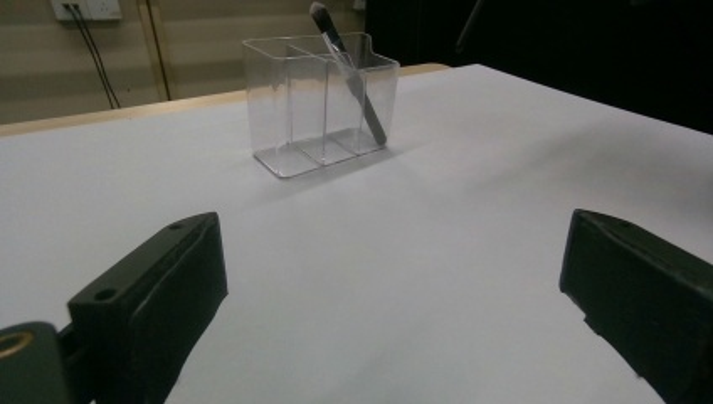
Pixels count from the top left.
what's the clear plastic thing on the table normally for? holding small items upright, like brushes or pens
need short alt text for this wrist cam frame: Open gripper facing a makeup brush in a clear holder
How far is the standing brush located at <348, 69> to the organiser located at <322, 101>? 3.4 cm
Give an estimate of the distance between the surface at <221, 145> and the surface at <281, 229>. 14.3 cm
Of the surface at <638, 332> and the organiser located at <322, 101>, is the latter farther from the camera? Answer yes or no. yes
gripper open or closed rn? open
